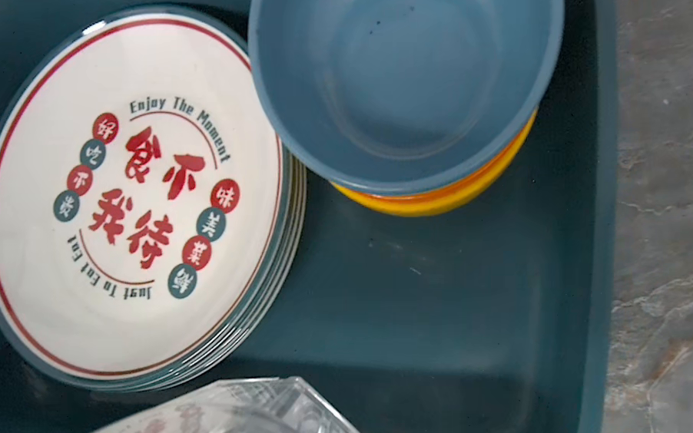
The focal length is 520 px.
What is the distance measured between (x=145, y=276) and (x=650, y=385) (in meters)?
0.269

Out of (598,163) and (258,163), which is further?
(258,163)

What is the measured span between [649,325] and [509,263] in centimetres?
7.3

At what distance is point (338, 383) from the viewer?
0.272m

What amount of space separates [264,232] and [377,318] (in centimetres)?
7.3

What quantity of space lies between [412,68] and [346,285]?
111 millimetres

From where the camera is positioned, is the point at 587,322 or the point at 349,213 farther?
the point at 349,213

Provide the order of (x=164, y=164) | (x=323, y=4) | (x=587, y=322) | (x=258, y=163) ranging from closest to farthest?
(x=587, y=322), (x=323, y=4), (x=258, y=163), (x=164, y=164)

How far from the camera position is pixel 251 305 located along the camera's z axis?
10.00 inches

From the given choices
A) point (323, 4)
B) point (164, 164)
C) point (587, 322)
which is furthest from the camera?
point (164, 164)

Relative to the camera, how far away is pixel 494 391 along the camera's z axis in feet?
0.808

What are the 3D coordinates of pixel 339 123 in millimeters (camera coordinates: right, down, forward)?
(-3, -36, 232)

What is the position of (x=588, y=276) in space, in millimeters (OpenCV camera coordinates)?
(93, 22, 192)

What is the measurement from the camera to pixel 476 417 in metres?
0.245

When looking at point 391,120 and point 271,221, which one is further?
point 271,221

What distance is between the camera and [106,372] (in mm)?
269

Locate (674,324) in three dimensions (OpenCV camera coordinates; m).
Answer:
(0.160, 0.049, 0.237)

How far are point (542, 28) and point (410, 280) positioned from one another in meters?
0.130

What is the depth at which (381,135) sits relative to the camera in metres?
0.234

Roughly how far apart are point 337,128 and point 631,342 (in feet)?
0.561

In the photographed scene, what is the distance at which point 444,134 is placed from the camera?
0.744ft

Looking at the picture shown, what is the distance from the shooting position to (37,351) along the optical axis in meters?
0.284

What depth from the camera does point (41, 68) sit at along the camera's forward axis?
1.094 feet
